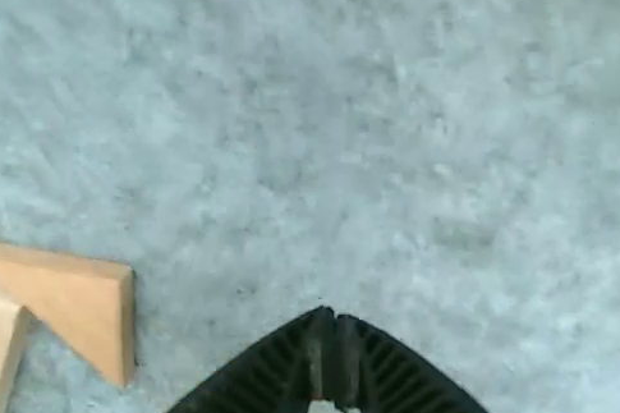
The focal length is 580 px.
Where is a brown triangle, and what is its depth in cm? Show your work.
Pixel: (67, 298)
Endpoints: (46, 323), (102, 260)
Apparent span = sqrt((102 - 46)^2 + (323 - 260)^2) = 84 px
Actual span: about 2.0 cm
Depth = focal length * actual span / apparent span = 580 * 2.0 / 84 = 13.8 cm
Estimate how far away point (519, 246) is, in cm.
13.1
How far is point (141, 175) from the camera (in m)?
0.128
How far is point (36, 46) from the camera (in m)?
0.115
